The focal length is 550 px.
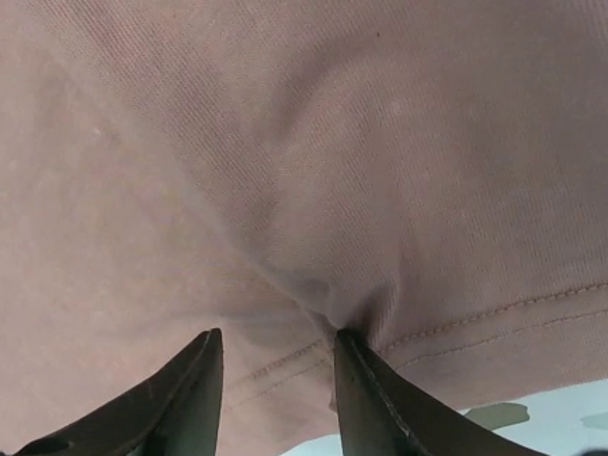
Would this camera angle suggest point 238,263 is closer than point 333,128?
No

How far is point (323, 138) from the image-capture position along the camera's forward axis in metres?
0.116

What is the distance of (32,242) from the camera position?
0.513 feet

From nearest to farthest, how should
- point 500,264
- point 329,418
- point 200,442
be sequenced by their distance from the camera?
point 200,442 < point 500,264 < point 329,418

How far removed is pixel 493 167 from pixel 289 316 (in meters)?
0.067

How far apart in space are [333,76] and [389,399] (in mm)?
61

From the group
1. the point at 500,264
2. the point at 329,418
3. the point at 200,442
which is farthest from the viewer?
the point at 329,418

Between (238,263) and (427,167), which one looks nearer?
(427,167)

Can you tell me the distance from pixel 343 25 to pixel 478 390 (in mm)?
98

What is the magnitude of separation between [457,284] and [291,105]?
0.184 ft

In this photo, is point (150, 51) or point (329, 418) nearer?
point (150, 51)

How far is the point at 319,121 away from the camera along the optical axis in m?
0.114

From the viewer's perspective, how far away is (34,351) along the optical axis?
0.189 meters

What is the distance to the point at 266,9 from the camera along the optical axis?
10.2 centimetres

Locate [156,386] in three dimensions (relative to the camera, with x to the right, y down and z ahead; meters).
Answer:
(-0.027, 0.029, 0.098)

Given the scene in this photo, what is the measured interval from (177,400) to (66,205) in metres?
0.077

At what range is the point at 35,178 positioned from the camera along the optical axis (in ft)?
0.466

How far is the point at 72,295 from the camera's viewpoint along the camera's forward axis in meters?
0.167

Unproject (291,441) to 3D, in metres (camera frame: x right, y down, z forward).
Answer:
(-0.004, 0.073, 0.183)

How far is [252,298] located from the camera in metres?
0.150

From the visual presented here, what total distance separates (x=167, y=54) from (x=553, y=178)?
80 millimetres

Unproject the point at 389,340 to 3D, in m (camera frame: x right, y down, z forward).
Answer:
(0.022, 0.029, 0.142)

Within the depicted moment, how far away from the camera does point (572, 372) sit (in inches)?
5.30
